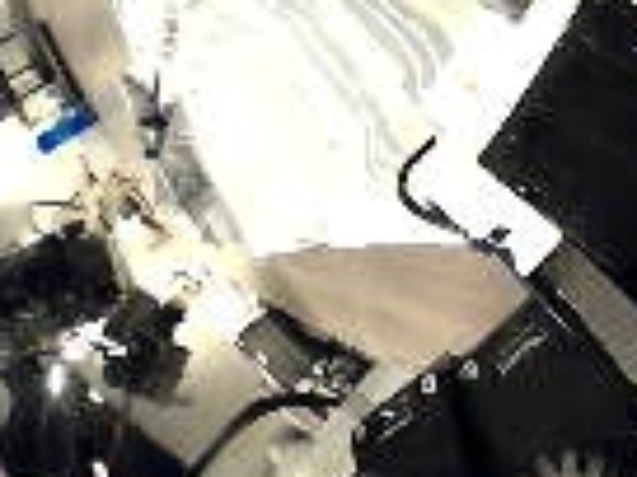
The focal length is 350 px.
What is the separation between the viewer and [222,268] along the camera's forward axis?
37.38 inches

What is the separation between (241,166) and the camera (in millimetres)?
305

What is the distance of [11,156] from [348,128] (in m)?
4.499

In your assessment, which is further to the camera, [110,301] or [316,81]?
[110,301]

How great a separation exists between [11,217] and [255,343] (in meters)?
3.637

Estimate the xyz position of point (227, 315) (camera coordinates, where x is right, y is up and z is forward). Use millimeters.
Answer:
(-784, -678, 3008)

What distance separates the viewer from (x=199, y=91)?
11.03 inches

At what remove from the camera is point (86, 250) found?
11.61 inches

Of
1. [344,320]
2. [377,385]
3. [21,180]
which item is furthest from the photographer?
[21,180]

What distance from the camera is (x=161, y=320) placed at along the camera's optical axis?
1.067ft

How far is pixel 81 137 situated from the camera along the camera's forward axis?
3.250 feet

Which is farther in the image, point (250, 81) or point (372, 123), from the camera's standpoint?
point (250, 81)

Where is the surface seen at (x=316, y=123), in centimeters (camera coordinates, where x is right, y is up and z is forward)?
(-0.1, 7.1, 21.3)

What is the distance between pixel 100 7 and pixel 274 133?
16.19 inches

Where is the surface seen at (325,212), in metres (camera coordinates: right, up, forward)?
(0.005, 0.019, 0.264)

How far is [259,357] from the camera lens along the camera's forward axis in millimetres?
1893

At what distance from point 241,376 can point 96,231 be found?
17.075ft

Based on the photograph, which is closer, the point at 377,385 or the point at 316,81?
the point at 316,81

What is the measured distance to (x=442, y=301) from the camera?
277 millimetres

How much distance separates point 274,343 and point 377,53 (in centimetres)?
189.7

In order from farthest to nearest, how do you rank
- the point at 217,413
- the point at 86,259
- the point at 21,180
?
the point at 217,413, the point at 21,180, the point at 86,259

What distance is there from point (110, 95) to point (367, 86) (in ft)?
2.415

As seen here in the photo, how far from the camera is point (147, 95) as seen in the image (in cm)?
34.8
